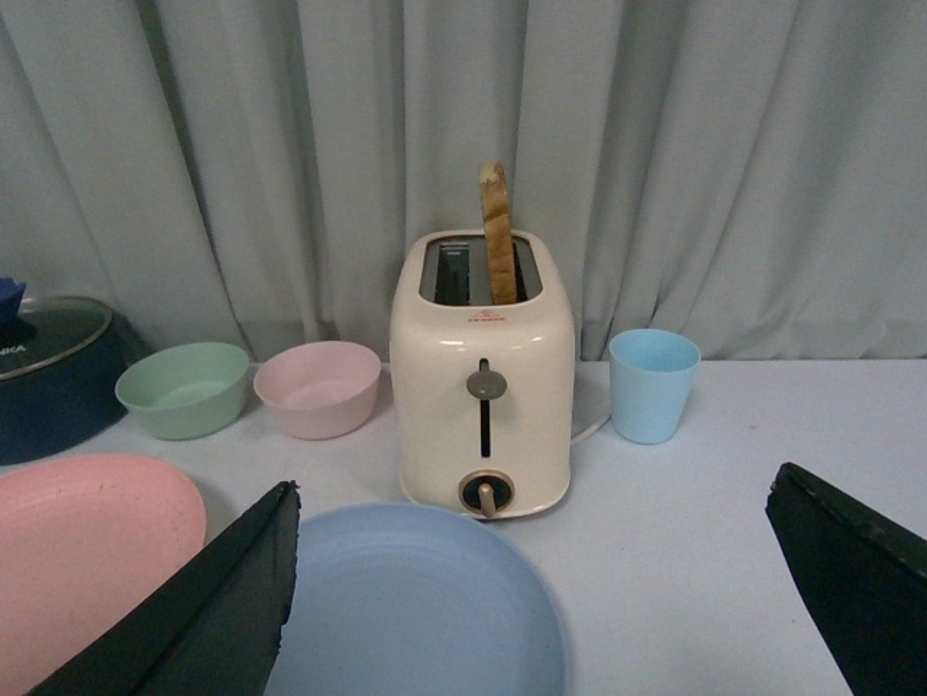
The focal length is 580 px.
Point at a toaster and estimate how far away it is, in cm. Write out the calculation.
Pixel: (481, 369)
Edge pixels: (391, 374), (572, 374)
Apparent size = 572 - 391 = 181 px
Real size ≈ 12.3 cm
Distance = focal length · real size / apparent size = 580 · 12.3 / 181 = 39.4 cm
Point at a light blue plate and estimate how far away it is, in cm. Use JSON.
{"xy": [416, 601], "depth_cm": 37.8}
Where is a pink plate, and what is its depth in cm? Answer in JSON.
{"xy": [97, 528], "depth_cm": 43.8}
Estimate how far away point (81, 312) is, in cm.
56.6
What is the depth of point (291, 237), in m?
0.545
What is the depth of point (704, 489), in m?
0.467
